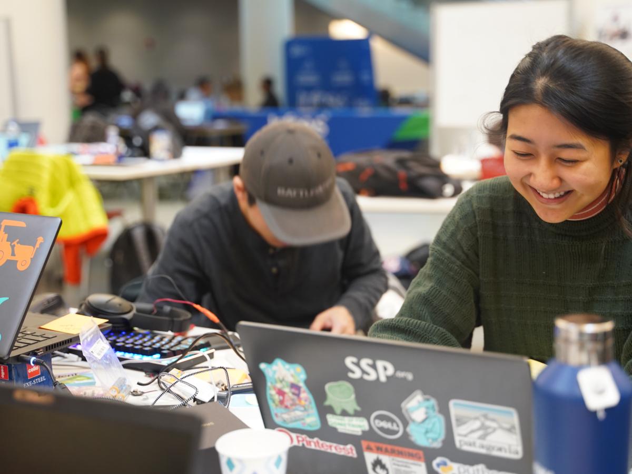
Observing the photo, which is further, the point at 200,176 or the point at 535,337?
the point at 200,176

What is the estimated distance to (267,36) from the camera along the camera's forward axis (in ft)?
36.4

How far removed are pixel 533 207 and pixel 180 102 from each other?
9.22 metres

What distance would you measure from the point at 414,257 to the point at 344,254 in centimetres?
115

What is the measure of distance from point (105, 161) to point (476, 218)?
3246 millimetres

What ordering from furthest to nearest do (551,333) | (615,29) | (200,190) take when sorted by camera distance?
(200,190)
(615,29)
(551,333)

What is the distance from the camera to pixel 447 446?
799 mm

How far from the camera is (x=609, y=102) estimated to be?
1.21 metres

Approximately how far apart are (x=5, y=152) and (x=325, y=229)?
2.97m

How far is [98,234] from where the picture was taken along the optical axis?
353 cm

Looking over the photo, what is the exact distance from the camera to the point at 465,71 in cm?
510

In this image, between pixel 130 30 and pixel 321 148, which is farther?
pixel 130 30

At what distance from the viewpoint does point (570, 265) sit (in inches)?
55.2

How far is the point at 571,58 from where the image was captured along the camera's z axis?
1238 millimetres

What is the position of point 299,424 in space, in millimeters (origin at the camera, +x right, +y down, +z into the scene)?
(-20, 221, 892)

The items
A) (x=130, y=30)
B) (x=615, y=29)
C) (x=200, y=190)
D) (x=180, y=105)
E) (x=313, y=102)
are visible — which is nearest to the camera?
(x=615, y=29)

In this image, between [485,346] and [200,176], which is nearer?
[485,346]

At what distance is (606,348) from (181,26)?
16808 mm

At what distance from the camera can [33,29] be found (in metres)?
6.81

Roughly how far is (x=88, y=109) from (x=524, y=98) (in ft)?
26.1

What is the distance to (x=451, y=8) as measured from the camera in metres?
5.07

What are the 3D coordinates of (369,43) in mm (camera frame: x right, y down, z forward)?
(690, -2500, 9742)

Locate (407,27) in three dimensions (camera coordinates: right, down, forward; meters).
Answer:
(1.49, -3.41, 12.29)
